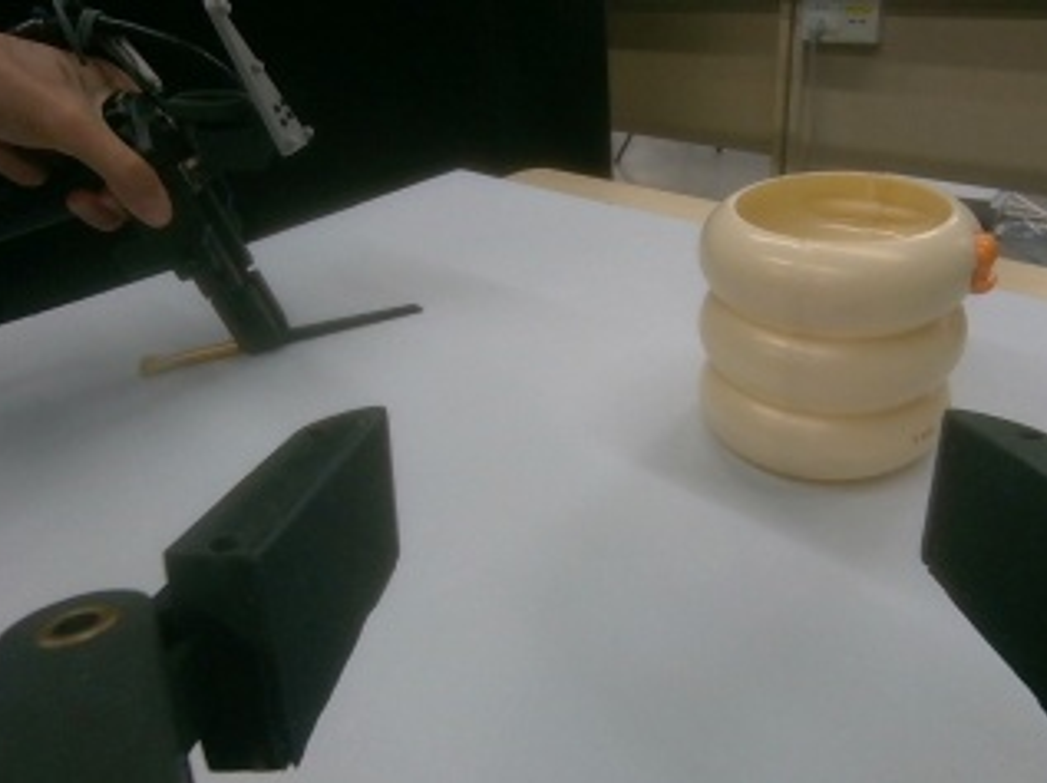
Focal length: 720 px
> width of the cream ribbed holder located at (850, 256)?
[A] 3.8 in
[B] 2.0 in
A
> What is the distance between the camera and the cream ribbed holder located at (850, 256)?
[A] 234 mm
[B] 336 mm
A
